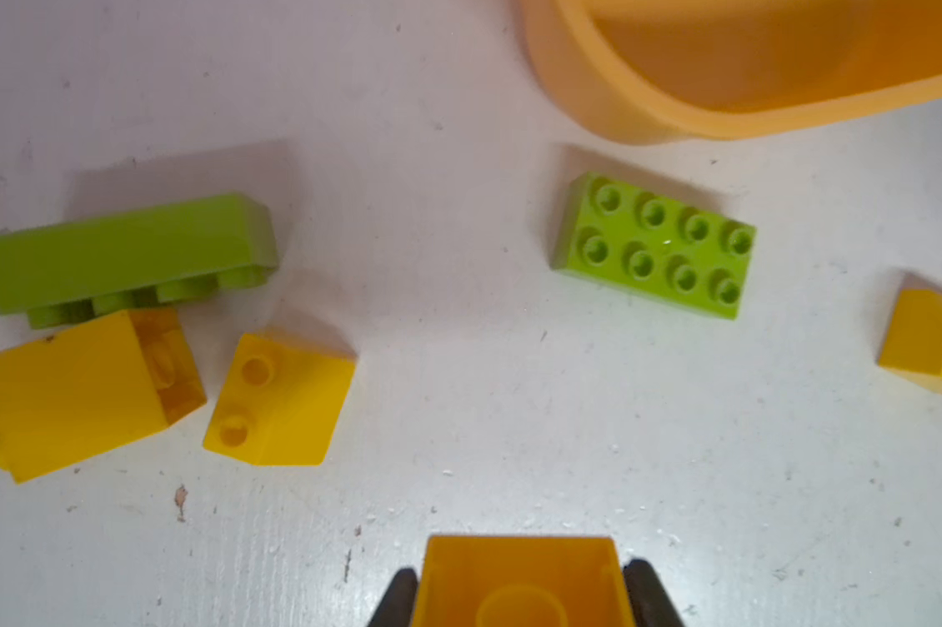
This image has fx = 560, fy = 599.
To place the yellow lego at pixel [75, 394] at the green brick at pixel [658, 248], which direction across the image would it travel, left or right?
right
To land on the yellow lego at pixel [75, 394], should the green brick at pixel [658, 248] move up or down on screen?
down
